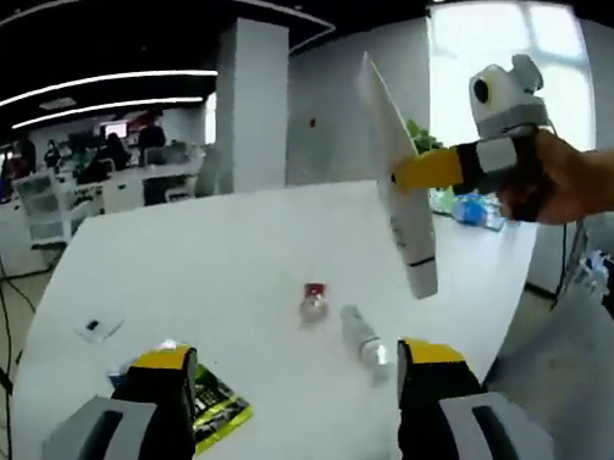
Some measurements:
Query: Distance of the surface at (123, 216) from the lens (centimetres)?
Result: 81.6
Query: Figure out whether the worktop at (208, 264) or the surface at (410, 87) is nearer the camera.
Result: worktop at (208, 264)
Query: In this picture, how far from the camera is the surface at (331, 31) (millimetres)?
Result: 2797
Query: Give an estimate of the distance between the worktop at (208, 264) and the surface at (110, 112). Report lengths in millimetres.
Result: 5119
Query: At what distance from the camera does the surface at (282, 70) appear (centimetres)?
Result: 278.5
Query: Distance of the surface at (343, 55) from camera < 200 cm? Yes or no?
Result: No.
